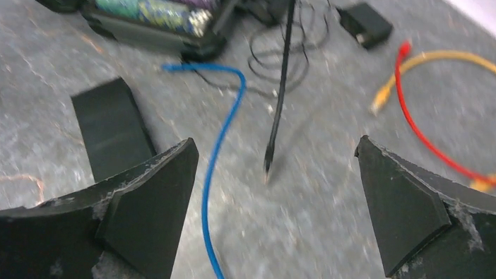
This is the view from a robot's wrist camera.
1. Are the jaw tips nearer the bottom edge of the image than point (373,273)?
no
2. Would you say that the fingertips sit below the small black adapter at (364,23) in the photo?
yes
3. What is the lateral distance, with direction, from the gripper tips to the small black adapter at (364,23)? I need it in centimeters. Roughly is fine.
right 13
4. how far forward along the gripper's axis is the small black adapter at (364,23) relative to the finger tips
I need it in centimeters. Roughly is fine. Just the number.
30
